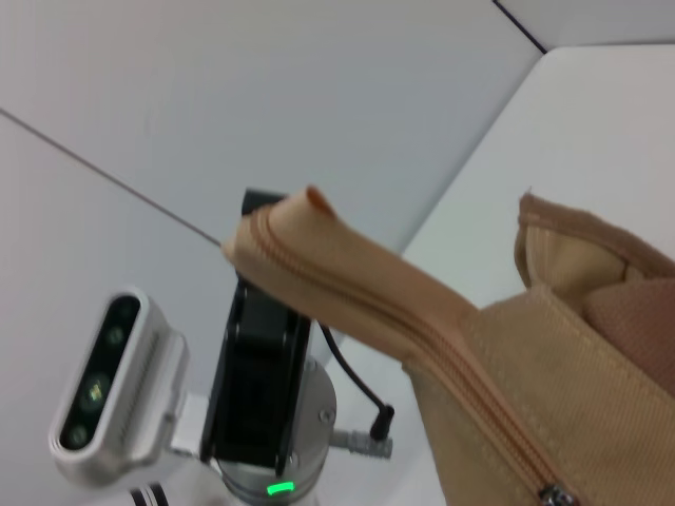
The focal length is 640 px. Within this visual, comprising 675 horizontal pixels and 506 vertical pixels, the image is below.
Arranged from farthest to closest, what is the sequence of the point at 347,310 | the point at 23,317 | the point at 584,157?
the point at 23,317 > the point at 584,157 > the point at 347,310

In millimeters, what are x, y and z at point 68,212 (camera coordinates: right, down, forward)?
(-281, -43, 656)

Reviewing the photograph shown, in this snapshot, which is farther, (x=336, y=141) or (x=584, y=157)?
(x=336, y=141)

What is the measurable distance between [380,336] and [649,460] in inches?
2.70

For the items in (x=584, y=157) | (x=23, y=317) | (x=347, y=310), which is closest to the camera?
(x=347, y=310)

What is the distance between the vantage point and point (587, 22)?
2.183 feet

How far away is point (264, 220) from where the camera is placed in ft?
0.420

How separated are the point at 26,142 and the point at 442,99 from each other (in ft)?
1.463

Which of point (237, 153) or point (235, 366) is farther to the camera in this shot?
point (237, 153)

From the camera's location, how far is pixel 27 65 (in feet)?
1.997

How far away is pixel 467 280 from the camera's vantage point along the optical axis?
636 mm

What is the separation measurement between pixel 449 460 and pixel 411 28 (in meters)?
0.626

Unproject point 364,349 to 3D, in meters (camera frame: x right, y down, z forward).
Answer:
(0.022, 0.107, 0.718)

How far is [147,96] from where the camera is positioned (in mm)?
648

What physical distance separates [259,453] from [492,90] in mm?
683

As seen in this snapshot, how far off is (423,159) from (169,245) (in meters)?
0.310

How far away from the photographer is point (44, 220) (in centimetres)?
65.1

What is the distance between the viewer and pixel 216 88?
2.187 feet

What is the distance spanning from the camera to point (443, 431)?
167 millimetres

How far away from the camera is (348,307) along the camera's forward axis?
0.473 feet

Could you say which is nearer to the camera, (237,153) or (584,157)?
(584,157)

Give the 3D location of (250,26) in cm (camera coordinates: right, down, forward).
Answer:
(-9.6, -23.4, 66.0)

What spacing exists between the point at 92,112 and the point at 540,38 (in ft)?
1.659
